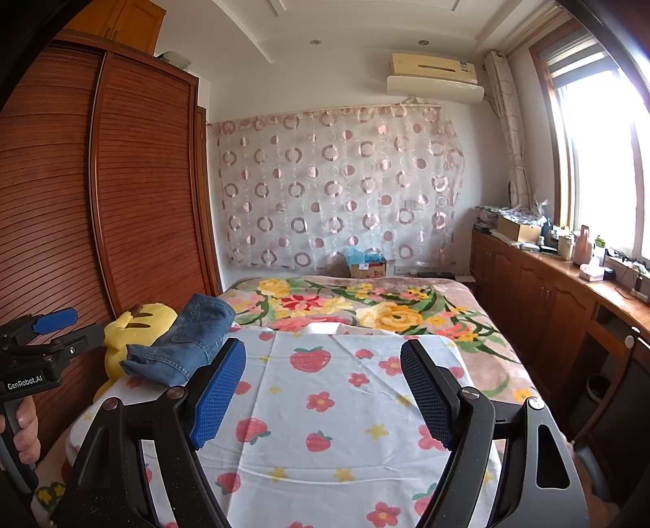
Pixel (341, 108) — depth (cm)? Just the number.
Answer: 173.7
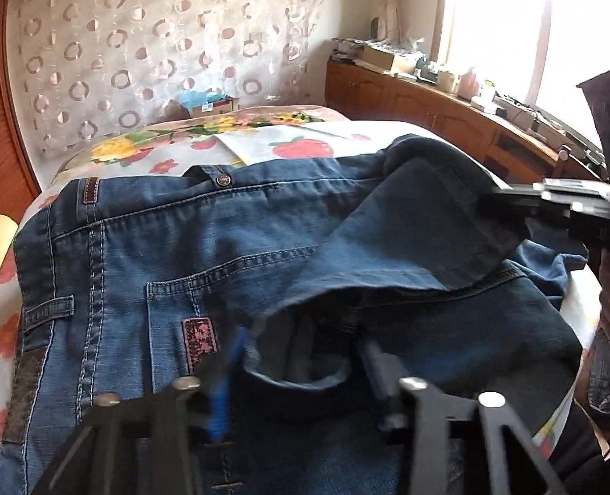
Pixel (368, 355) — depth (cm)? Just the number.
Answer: 8.8
